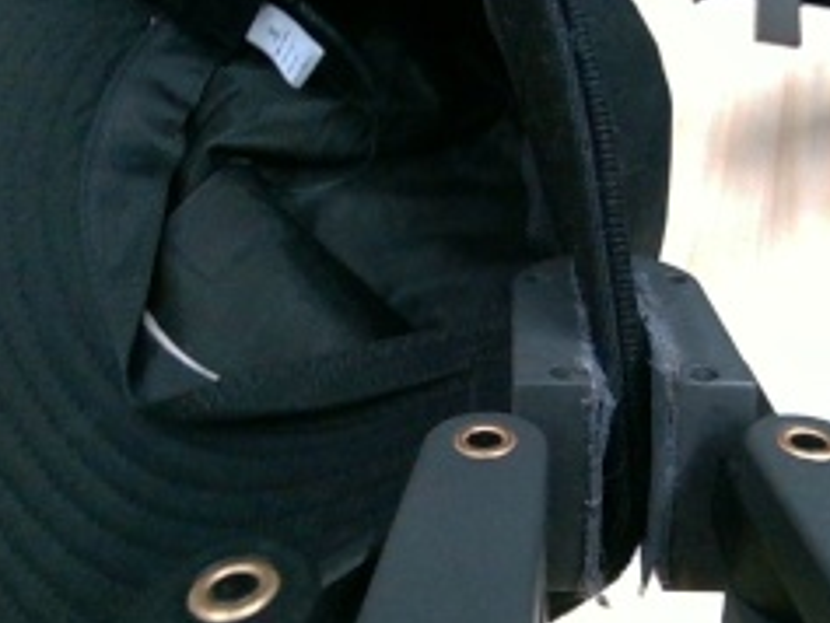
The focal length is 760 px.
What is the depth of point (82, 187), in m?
0.254
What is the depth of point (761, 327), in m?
0.245
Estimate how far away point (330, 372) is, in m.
0.211
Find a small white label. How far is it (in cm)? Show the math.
Position in the image: (292, 50)
Edge pixels: (257, 17), (309, 69)
Size in the image = √((309 - 257)² + (69 - 17)²) = 74 px
True size ≈ 2.6 cm
Depth = focal length × true size / size in the image = 760 × 2.6 / 74 = 26.7 cm
